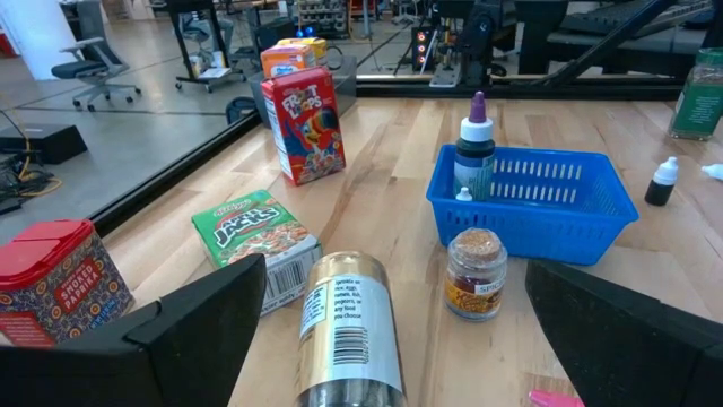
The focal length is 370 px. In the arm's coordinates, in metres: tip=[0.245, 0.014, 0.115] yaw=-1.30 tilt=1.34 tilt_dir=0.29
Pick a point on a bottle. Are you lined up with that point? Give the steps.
Bottle: pixel (475, 153)
Where the gripper would land if lowered vertically: below the image
Offset right in the image ≈ 0.095 m
Offset up in the image ≈ 0.265 m
Image right, in the arm's axes = (cos(yaw), sin(yaw)) = (cos(-1.30), sin(-1.30)) = (0.267, -0.964)
Image up, in the arm's axes = (-sin(yaw), cos(yaw)) = (0.964, 0.267)
Move = offset right * image right + offset up * image up = 0.095 * (0.267, -0.964) + 0.265 * (0.964, 0.267) = (0.281, -0.021) m
Goal = tip + move = (0.245, 0.014) + (0.281, -0.021) = (0.526, -0.007) m
Distance to move = sqrt(0.281^2 + (-0.021)^2) = 0.282 m
Lined up (within 0.02 m)? 0.282 >= 0.02, so no
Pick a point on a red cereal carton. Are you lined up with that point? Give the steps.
Red cereal carton: pixel (303, 122)
Where the gripper would land if lowered vertically: below the image
Offset right in the image ≈ -0.100 m
Offset up in the image ≈ 0.380 m
Image right, in the arm's axes = (cos(yaw), sin(yaw)) = (cos(-1.30), sin(-1.30)) = (0.267, -0.964)
Image up, in the arm's axes = (-sin(yaw), cos(yaw)) = (0.964, 0.267)
Move = offset right * image right + offset up * image up = -0.100 * (0.267, -0.964) + 0.380 * (0.964, 0.267) = (0.340, 0.198) m
Goal = tip + move = (0.245, 0.014) + (0.340, 0.198) = (0.585, 0.212) m
Distance to move = sqrt(0.340^2 + 0.198^2) = 0.393 m
Lined up (within 0.02 m)? 0.393 >= 0.02, so no
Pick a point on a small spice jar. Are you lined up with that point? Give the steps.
Small spice jar: pixel (477, 275)
Where the gripper would land if lowered vertically: below the image
Offset right in the image ≈ 0.065 m
Offset up in the image ≈ 0.122 m
Image right, in the arm's axes = (cos(yaw), sin(yaw)) = (cos(-1.30), sin(-1.30)) = (0.267, -0.964)
Image up, in the arm's axes = (-sin(yaw), cos(yaw)) = (0.964, 0.267)
Move = offset right * image right + offset up * image up = 0.065 * (0.267, -0.964) + 0.122 * (0.964, 0.267) = (0.135, -0.030) m
Goal = tip + move = (0.245, 0.014) + (0.135, -0.030) = (0.380, -0.016) m
Distance to move = sqrt(0.135^2 + (-0.030)^2) = 0.138 m
Lined up (within 0.02 m)? 0.138 >= 0.02, so no
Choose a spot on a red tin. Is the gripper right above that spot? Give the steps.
Red tin: pixel (51, 284)
Where the gripper would land if lowered vertically: below the image
Offset right in the image ≈ -0.234 m
Offset up in the image ≈ 0.096 m
Image right, in the arm's axes = (cos(yaw), sin(yaw)) = (cos(-1.30), sin(-1.30)) = (0.267, -0.964)
Image up, in the arm's axes = (-sin(yaw), cos(yaw)) = (0.964, 0.267)
Move = offset right * image right + offset up * image up = -0.234 * (0.267, -0.964) + 0.096 * (0.964, 0.267) = (0.030, 0.251) m
Goal = tip + move = (0.245, 0.014) + (0.030, 0.251) = (0.275, 0.265) m
Distance to move = sqrt(0.030^2 + 0.251^2) = 0.253 m
Lined up (within 0.02 m)? 0.253 >= 0.02, so no
